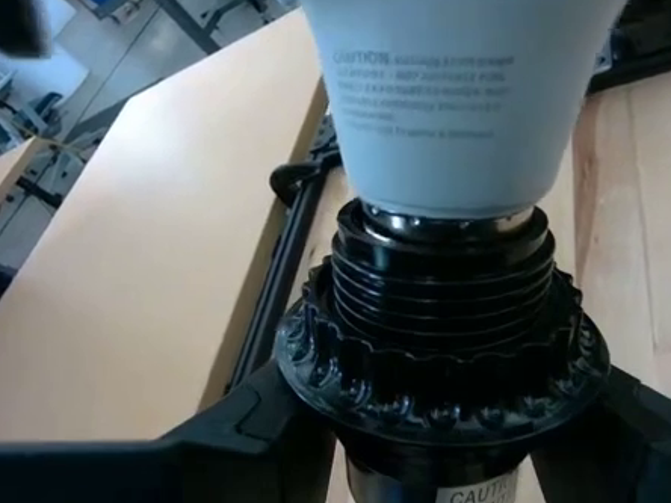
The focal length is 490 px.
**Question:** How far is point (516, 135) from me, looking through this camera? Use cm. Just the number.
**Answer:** 5.9

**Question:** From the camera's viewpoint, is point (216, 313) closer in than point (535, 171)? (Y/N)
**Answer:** N

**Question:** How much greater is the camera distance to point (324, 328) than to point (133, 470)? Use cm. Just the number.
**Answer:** 3.9

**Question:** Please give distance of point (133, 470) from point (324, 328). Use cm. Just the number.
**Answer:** 4.1

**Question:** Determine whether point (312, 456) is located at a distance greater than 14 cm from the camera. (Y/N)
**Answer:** N

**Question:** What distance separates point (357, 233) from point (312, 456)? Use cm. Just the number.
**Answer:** 3.6

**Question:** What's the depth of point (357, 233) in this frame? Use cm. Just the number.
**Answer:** 7.2

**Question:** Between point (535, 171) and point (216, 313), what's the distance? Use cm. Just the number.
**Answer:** 54.9

